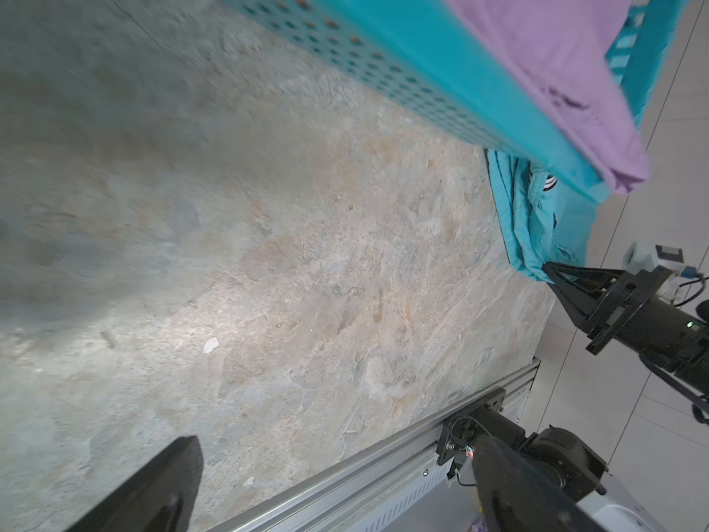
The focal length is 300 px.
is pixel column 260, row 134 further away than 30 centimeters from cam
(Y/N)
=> N
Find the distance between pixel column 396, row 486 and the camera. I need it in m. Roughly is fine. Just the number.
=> 0.36
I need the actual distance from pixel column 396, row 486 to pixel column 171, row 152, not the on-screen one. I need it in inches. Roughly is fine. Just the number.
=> 16
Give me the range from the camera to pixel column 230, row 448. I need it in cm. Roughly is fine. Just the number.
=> 19
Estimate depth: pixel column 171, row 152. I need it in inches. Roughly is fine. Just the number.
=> 5
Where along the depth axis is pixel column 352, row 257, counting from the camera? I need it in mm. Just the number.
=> 214
